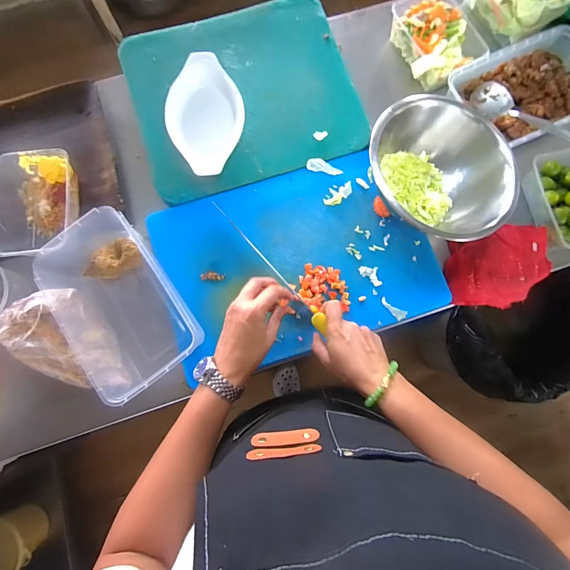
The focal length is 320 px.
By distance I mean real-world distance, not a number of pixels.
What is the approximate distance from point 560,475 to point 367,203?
1369 mm

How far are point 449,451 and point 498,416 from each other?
118.3cm

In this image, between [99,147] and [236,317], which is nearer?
[236,317]

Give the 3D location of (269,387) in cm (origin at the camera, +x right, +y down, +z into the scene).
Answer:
(-6.2, 40.0, 126.1)

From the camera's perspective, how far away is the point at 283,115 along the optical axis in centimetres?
57.5

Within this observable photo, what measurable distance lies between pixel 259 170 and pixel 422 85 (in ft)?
1.182

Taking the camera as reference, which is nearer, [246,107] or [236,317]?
[236,317]

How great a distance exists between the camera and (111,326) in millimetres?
519

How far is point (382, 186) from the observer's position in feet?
1.522

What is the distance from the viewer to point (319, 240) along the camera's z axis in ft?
1.791

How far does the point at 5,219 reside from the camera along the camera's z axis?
519 mm

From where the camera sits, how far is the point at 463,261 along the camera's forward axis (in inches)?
21.56

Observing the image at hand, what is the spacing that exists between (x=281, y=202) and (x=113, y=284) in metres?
0.313

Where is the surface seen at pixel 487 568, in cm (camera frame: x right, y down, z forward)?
(10.6, 14.8, 16.9)

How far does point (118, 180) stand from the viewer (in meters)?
0.563

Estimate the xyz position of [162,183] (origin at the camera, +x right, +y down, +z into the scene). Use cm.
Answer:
(-20.9, -17.4, 55.3)

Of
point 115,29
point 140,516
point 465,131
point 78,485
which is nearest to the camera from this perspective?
point 140,516

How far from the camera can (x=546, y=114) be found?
0.555 metres

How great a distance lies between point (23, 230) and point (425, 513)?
67.5 centimetres

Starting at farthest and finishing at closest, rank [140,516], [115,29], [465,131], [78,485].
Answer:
[115,29]
[78,485]
[465,131]
[140,516]

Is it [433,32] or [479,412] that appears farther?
[479,412]

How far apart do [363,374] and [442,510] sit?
0.645ft

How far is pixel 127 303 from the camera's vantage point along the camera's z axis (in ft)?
1.736
